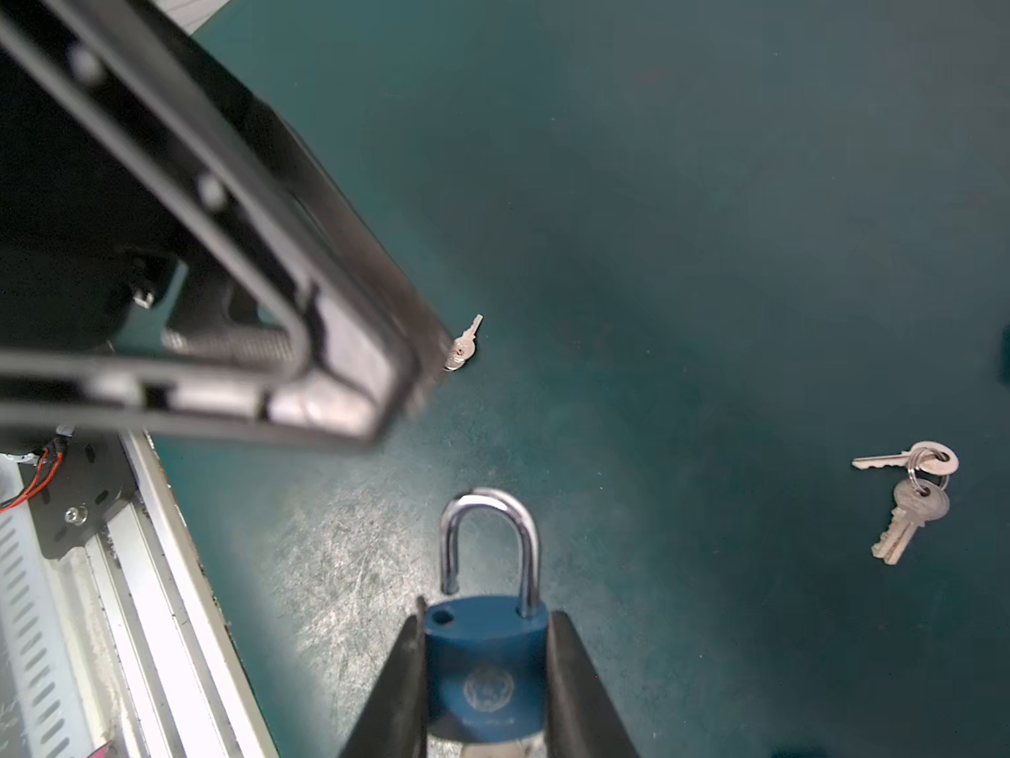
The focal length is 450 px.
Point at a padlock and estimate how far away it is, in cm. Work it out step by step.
Pixel: (488, 632)
Edge pixels: (426, 615), (548, 615)
Size in the image = 548 - 426 = 122 px
True size ~ 2.4 cm
Depth = focal length * true size / size in the image = 450 * 2.4 / 122 = 8.9 cm
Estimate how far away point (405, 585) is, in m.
0.248
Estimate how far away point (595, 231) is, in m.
0.285
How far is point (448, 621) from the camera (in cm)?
8.8
